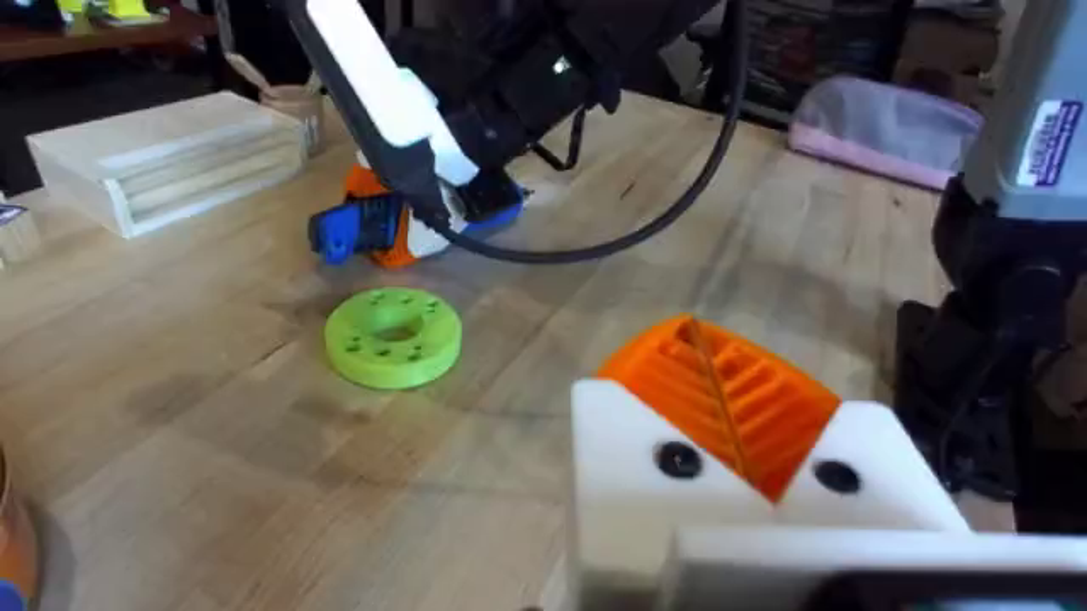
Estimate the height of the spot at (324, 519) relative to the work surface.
Around 0 mm.
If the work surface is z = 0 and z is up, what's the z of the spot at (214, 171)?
Around 24 mm.
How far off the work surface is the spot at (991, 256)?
Around 124 mm.
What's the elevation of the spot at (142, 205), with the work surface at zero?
Around 18 mm.
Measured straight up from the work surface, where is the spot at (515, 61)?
Around 176 mm.
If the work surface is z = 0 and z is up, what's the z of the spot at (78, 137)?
Around 51 mm.
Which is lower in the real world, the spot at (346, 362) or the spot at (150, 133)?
The spot at (346, 362).
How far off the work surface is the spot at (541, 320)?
Around 0 mm.
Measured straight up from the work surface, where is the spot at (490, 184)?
Around 89 mm.
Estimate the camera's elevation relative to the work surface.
Around 282 mm.
